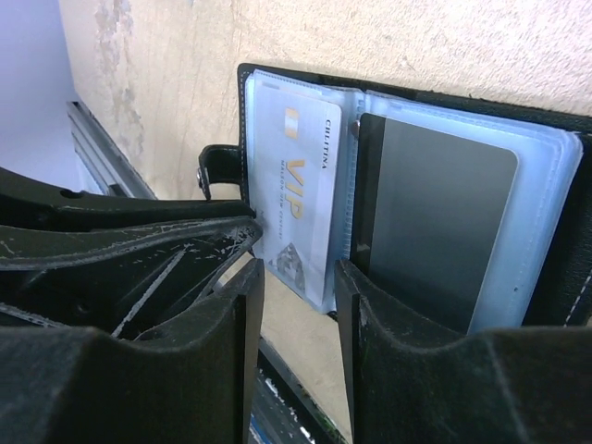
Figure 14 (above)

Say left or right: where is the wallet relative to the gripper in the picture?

right

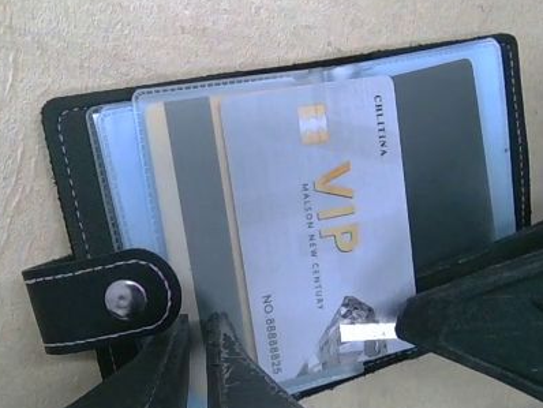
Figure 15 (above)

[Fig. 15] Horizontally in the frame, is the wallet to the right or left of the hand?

left

